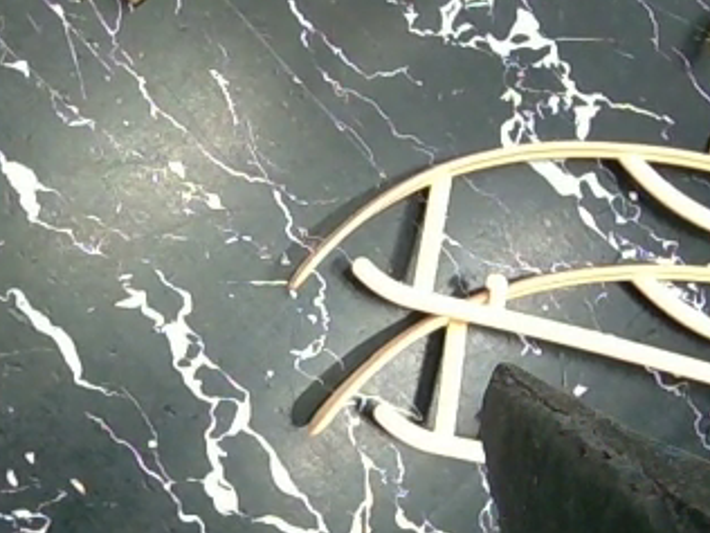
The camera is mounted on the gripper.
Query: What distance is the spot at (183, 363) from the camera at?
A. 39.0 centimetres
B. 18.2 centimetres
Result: A
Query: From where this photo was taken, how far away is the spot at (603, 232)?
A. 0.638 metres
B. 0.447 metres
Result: B
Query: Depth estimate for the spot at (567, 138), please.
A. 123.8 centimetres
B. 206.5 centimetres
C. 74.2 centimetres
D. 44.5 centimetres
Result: D
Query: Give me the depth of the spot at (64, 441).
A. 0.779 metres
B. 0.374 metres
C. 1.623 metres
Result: B
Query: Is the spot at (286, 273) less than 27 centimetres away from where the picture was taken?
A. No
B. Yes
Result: A
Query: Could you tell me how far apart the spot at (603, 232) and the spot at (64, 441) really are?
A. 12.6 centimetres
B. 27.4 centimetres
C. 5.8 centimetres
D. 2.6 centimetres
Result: B
